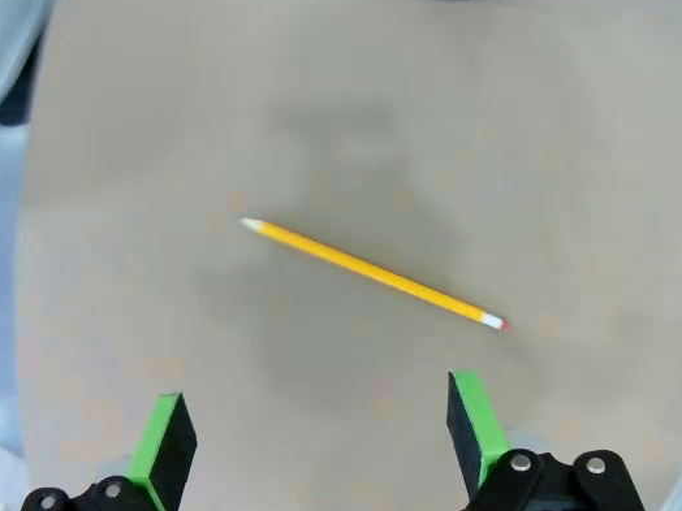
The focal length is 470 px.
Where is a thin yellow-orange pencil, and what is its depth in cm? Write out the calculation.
Location: (372, 275)
Opposite edges: (241, 219), (506, 326)
Span in pixels = sqrt((506 - 241)^2 + (326 - 219)^2) = 286 px
Real span: about 18.7 cm
Depth = focal length * real span / span in pixels = 470 * 18.7 / 286 = 30.7 cm
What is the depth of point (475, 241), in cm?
28.6
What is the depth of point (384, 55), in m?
0.271
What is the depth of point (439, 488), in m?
0.325
